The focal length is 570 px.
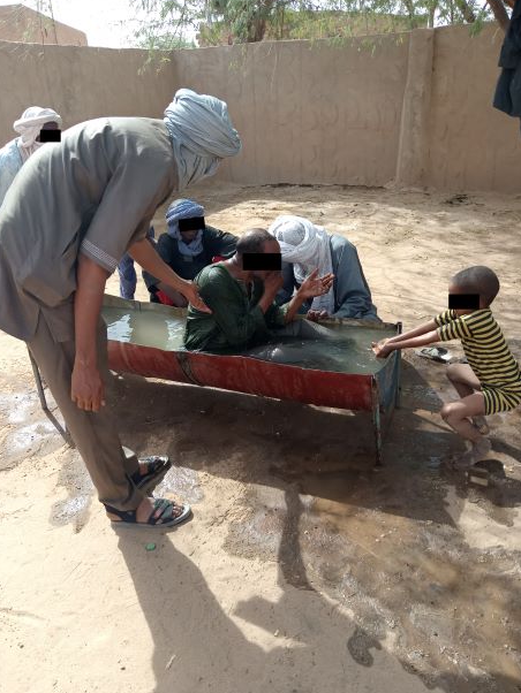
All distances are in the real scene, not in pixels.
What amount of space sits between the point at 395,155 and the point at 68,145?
8.01 meters

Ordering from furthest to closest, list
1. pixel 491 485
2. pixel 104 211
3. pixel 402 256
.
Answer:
1. pixel 402 256
2. pixel 491 485
3. pixel 104 211

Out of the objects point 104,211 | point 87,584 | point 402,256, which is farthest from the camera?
point 402,256

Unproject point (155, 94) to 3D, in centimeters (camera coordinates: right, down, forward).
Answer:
(-184, -440, 997)

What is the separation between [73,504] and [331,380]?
4.58 feet

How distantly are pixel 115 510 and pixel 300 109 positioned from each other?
8.40 meters

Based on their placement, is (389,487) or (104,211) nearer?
(104,211)

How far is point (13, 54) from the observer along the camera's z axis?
783 cm

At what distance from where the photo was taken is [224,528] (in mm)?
2557

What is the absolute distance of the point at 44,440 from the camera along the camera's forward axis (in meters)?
3.32

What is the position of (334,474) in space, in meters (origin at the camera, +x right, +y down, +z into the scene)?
(0.38, 0.65, 2.87)

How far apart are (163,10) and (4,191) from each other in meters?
2.73

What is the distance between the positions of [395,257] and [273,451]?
3.70m

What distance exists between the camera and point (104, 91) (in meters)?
9.08

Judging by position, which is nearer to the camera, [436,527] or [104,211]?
[104,211]

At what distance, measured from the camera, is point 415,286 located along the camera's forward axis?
532 centimetres

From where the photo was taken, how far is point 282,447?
3131mm

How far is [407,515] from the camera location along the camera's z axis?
8.38 feet

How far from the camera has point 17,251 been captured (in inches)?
69.3

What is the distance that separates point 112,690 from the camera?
73.7 inches

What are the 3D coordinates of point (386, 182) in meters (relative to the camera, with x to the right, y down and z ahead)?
(2.01, -2.62, 9.05)

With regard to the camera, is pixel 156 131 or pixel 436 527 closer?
pixel 156 131

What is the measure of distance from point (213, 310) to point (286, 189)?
7.14m
